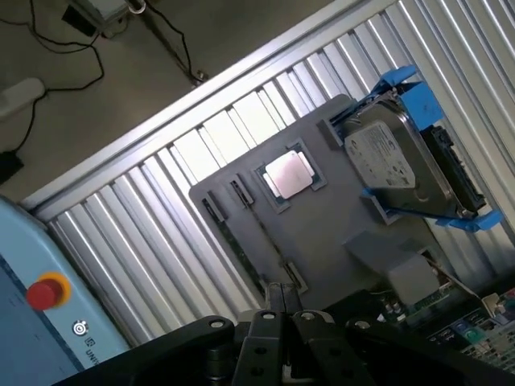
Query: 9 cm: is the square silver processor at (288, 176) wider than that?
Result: No
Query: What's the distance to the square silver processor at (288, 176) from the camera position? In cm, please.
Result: 33.8 cm
